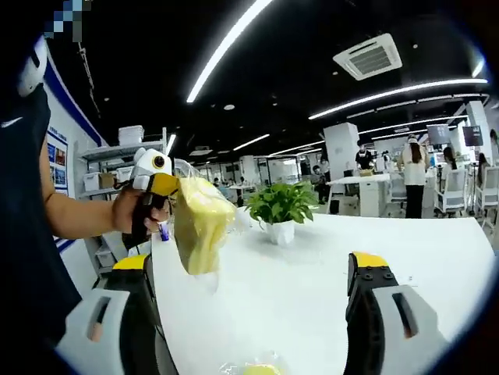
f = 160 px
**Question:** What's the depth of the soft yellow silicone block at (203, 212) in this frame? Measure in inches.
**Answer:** About 5.0 inches

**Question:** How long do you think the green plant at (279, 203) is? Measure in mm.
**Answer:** About 349 millimetres

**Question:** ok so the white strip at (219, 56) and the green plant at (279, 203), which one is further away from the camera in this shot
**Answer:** The white strip

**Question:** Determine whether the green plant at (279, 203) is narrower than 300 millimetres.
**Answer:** Yep

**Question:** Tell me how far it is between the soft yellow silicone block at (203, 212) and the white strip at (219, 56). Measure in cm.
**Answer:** About 225.2 centimetres

